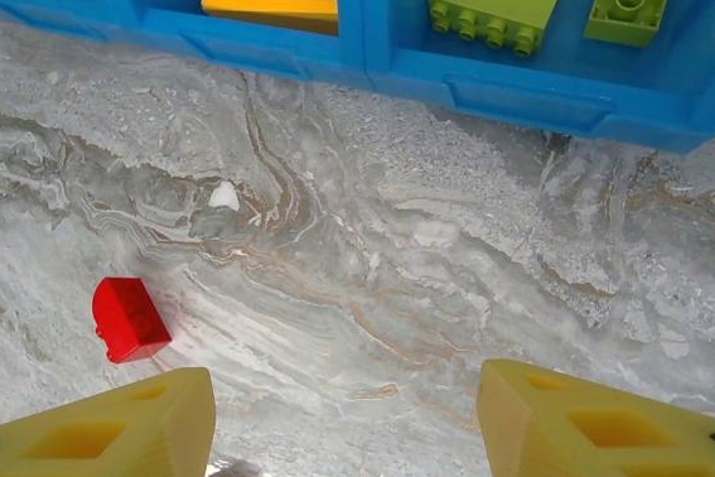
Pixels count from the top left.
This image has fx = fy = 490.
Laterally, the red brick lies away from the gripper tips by 12.1 cm left.
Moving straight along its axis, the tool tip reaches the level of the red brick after 15.8 cm.
